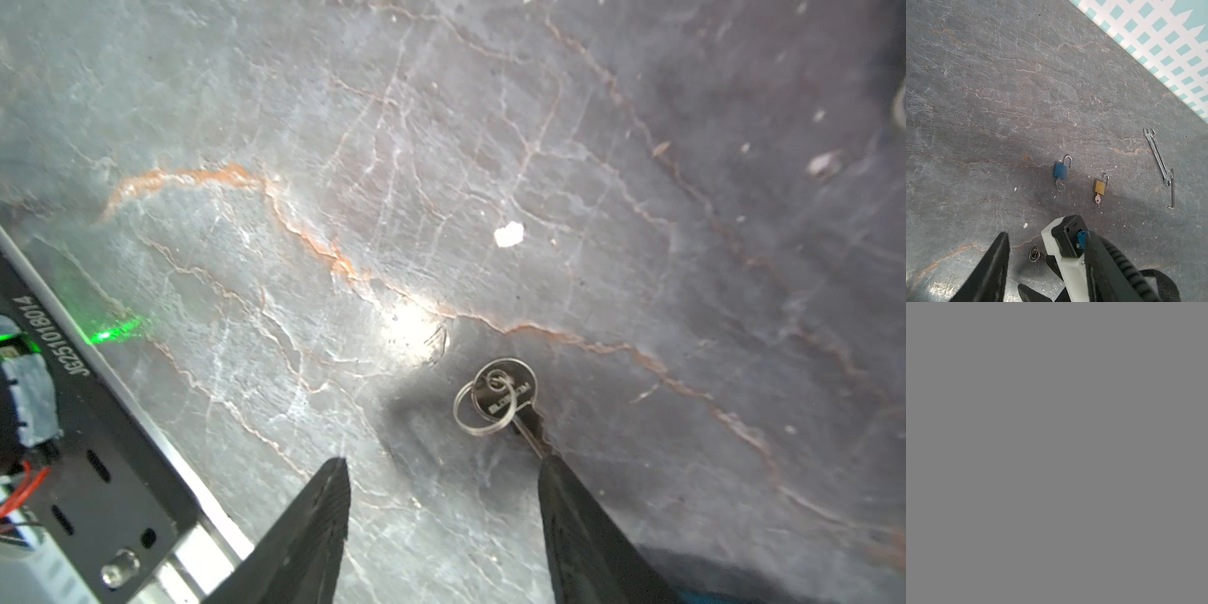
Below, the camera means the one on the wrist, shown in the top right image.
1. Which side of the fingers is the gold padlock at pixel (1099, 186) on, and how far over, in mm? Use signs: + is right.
+121
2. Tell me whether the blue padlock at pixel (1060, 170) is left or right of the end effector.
right
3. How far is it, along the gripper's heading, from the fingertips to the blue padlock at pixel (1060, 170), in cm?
21.5
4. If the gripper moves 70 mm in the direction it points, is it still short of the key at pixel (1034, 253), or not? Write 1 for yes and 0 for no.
1
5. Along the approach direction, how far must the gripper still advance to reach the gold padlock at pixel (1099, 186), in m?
0.226
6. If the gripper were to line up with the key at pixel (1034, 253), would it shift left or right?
left
